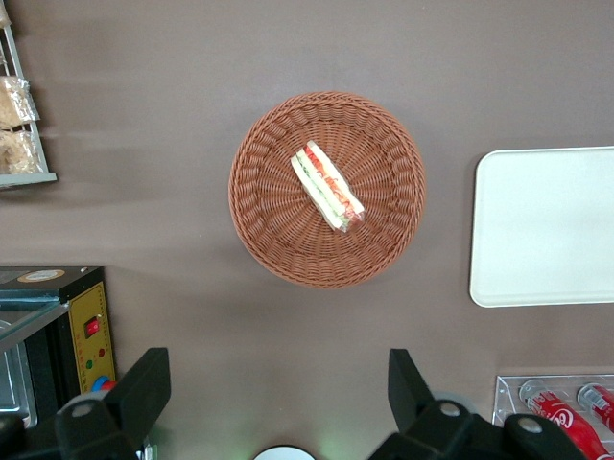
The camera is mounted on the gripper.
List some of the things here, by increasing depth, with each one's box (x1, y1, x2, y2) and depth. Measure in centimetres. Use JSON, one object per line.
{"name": "wrapped sandwich", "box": [291, 140, 365, 233], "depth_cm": 50.6}
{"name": "black yellow toaster oven", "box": [0, 266, 116, 426], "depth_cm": 52.3}
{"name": "bagged bread", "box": [0, 130, 43, 174], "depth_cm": 56.2}
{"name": "brown wicker basket", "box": [229, 92, 425, 288], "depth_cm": 60.6}
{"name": "white rectangular tray", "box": [470, 147, 614, 308], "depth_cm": 61.5}
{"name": "red soda bottle", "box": [519, 380, 614, 460], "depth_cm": 66.6}
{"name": "clear plastic tray", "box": [492, 375, 614, 452], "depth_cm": 68.7}

